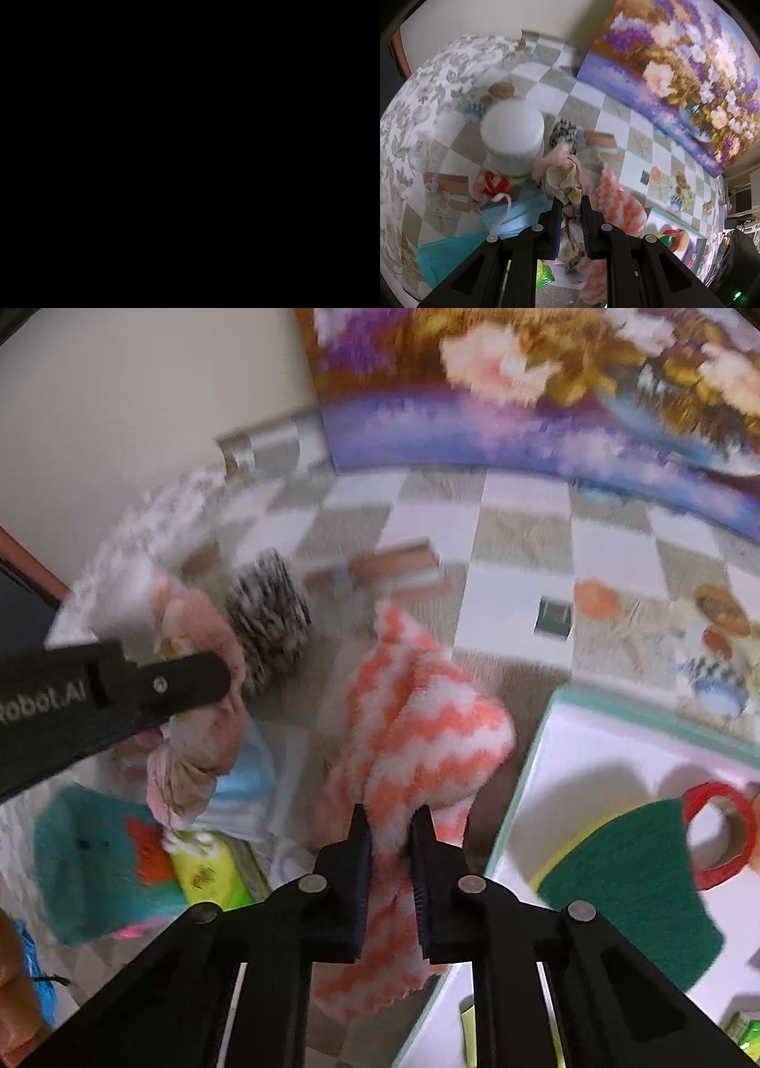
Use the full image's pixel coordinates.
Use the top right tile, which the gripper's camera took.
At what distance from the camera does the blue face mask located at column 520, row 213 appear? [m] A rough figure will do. 0.15 metres
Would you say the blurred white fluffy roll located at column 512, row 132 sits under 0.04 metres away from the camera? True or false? false
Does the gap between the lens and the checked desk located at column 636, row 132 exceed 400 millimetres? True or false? false
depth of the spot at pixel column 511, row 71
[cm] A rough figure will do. 24 centimetres
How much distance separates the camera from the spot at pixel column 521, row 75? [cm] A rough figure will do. 24 centimetres
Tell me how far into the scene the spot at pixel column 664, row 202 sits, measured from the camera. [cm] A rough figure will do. 24 centimetres
